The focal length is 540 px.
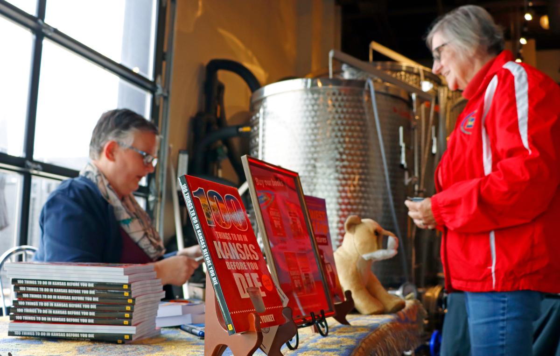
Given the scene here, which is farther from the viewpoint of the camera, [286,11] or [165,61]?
[286,11]

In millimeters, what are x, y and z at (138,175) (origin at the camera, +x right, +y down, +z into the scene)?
(-581, -11, 2223)

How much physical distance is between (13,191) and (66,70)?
0.69 metres

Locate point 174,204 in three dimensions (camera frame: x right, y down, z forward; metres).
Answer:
(-0.66, 0.17, 3.39)

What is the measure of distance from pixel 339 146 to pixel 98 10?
1.53 metres

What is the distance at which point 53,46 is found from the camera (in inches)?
104

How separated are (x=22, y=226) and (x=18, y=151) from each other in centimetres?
34

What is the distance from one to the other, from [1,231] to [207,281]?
175cm

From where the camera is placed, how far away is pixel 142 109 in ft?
11.3

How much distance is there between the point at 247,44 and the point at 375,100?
205 centimetres

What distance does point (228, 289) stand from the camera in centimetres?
91

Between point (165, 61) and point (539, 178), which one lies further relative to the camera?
point (165, 61)

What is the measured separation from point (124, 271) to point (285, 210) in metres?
0.38

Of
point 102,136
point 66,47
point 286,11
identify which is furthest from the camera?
point 286,11

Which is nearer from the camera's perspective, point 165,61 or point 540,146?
point 540,146

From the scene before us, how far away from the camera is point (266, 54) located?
496 cm

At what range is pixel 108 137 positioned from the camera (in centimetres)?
216

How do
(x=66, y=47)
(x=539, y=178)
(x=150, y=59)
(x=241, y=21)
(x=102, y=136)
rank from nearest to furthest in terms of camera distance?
(x=539, y=178) → (x=102, y=136) → (x=66, y=47) → (x=150, y=59) → (x=241, y=21)

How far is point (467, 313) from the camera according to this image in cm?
159

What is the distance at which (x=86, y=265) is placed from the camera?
3.93 ft

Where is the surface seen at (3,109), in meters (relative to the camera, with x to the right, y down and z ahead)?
(-1.20, -0.30, 2.34)

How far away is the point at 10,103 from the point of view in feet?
7.78

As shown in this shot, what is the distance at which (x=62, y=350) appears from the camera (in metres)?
1.09
